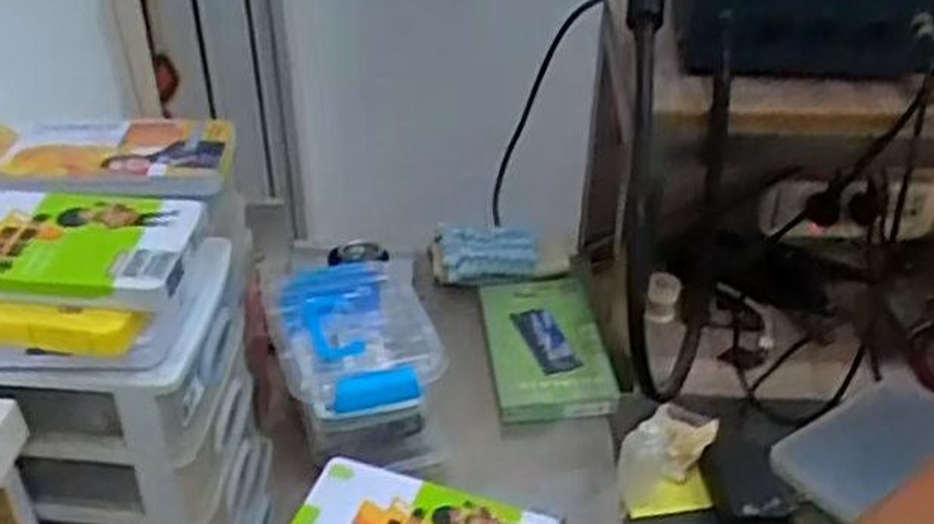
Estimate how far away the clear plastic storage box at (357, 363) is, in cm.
85.6
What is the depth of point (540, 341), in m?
0.938
